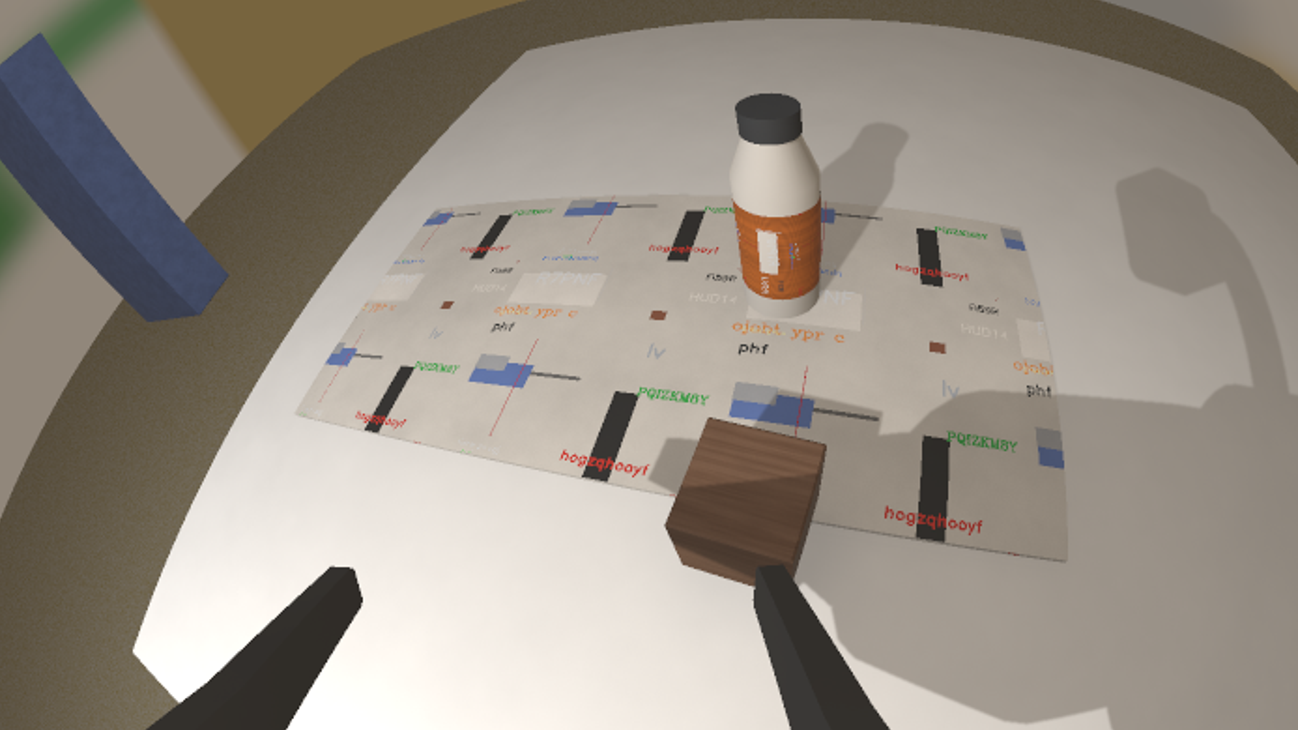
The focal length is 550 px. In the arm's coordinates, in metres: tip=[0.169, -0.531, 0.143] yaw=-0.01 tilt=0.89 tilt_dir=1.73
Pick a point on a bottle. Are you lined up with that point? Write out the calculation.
Bottle: at (777, 206)
Where the gripper would land if lowered vertically: (636, 656)
Error right in the picture: about 0.091 m
Error up in the picture: about 0.173 m
Picture right, in the arm's axes = (cos(yaw), sin(yaw)) = (cos(-0.01), sin(-0.01)) = (1.000, -0.010)
Picture up, in the arm's axes = (-sin(yaw), cos(yaw)) = (0.010, 1.000)
Move = error right * picture right + error up * picture up = 0.091 * (1.000, -0.010) + 0.173 * (0.010, 1.000) = (0.093, 0.172) m
Target = tip + move = (0.169, -0.531) + (0.093, 0.172) = (0.262, -0.359) m
Distance to move = sqrt(0.093^2 + 0.172^2) = 0.196 m
Lined up (within 0.02 m)? 0.196 >= 0.02, so no
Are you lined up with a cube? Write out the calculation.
Cube: at (745, 500)
Where the gripper would land if lowered vertically: (636, 656)
Error right in the picture: about 0.053 m
Error up in the picture: about 0.044 m
Picture right, in the arm's axes = (cos(yaw), sin(yaw)) = (cos(-0.01), sin(-0.01)) = (1.000, -0.010)
Picture up, in the arm's axes = (-sin(yaw), cos(yaw)) = (0.010, 1.000)
Move = error right * picture right + error up * picture up = 0.053 * (1.000, -0.010) + 0.044 * (0.010, 1.000) = (0.053, 0.043) m
Target = tip + move = (0.169, -0.531) + (0.053, 0.043) = (0.222, -0.488) m
Distance to move = sqrt(0.053^2 + 0.043^2) = 0.068 m
Lined up (within 0.02 m)? 0.068 >= 0.02, so no
